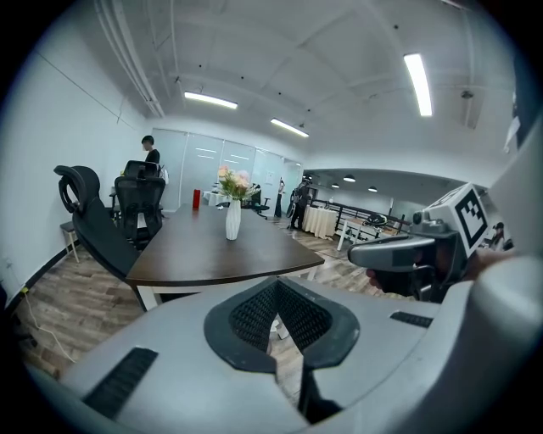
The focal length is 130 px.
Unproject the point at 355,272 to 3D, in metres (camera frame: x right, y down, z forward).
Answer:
(1.372, 0.963, 1.818)

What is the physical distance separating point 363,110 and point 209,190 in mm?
4983

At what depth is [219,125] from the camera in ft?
10.735

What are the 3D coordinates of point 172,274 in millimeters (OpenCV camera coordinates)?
(-310, 182, 311)

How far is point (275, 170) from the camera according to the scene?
14.974 feet

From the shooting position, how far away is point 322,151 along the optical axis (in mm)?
4342

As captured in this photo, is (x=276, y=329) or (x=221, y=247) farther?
(x=276, y=329)

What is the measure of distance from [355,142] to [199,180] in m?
4.892

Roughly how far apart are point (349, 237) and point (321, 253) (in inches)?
61.45

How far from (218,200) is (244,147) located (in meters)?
2.112

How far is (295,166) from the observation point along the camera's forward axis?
16.734 ft

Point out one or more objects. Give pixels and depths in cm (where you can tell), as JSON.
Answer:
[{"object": "slim white vase", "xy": [232, 220], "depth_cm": 61.8}, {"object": "person", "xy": [151, 153]}, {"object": "flowers", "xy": [235, 182], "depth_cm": 54.8}]

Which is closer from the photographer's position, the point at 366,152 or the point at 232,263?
the point at 232,263

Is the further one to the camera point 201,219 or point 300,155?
point 300,155

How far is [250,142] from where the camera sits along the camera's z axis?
3.883 m

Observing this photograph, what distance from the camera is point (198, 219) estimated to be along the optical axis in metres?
0.856

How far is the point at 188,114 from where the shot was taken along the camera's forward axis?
272.6cm

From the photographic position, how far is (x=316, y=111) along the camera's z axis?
3.176 meters
